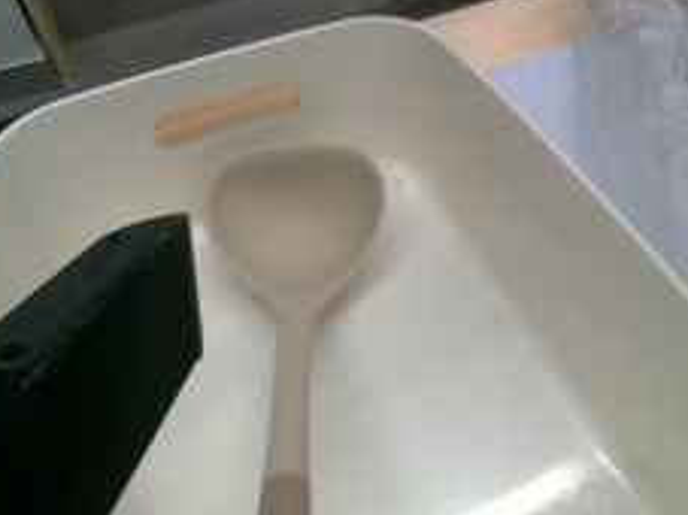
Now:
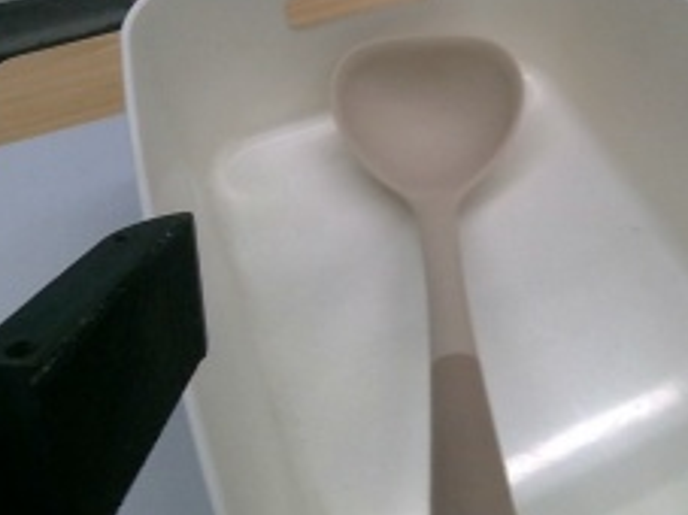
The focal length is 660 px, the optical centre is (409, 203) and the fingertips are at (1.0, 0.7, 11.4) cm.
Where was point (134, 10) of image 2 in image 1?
out of view
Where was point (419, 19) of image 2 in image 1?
[288, 130]
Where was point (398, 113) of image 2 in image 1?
[266, 221]
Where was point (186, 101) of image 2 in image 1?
[55, 222]
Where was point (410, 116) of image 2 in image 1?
[280, 222]
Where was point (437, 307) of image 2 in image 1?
[277, 423]
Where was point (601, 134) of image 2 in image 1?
[465, 229]
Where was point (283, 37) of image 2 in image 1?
[152, 156]
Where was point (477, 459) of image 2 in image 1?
out of view
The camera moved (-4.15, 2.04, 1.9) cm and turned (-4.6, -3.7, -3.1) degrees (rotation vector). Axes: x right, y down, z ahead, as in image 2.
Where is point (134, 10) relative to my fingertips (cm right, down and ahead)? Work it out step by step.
In image 1: out of view, so can't triangulate
Estimated depth ≈ 23.7 cm
Right of the camera = (x − centre x) × depth ÷ focal length = (134 − 409) × 23.7 ÷ 660 = -9.9 cm
Down from the camera = (y − centre y) × depth ÷ focal length = (10 − 203) × 23.7 ÷ 660 = -6.9 cm
Offset = (right, down, depth) − fingertips = (-9.9, -6.9, 23.7) − (1.0, 0.7, 11.4) = (-10.9, -7.6, 12.3) cm
Is that point where the fingertips would close? no
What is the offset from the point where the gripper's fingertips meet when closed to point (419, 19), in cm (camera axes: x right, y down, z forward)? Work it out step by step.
In image 1: (288, 130)
Lens distortion: small
Corrected for the turn = (288, 130) rotated by (4.6, 3.7, 3.1) degrees = (336, 71)
Shift in x = 336 − 419 = -83 px
Pixels from centre = 336 − 409 = -73 px
Depth = (focal length × move right − pixels from centre × move ahead) ÷ shift = (660 × (-4.15) − (-73) × 1.9) ÷ (-83) = (-2739 − (-138.7)) ÷ (-83) = -2600.3 ÷ (-83) = 31.3 cm
Right of the camera = (x − centre x) × depth ÷ focal length = (419 − 409) × 31.3 ÷ 660 = 0.5 cm
Down from the camera = (y − centre y) × depth ÷ focal length = (19 − 203) × 31.3 ÷ 660 = -8.7 cm
Offset = (right, down, depth) − fingertips = (0.5, -8.7, 31.3) − (1.0, 0.7, 11.4) = (-0.5, -9.4, 19.9) cm
Is that point where the fingertips would close? no
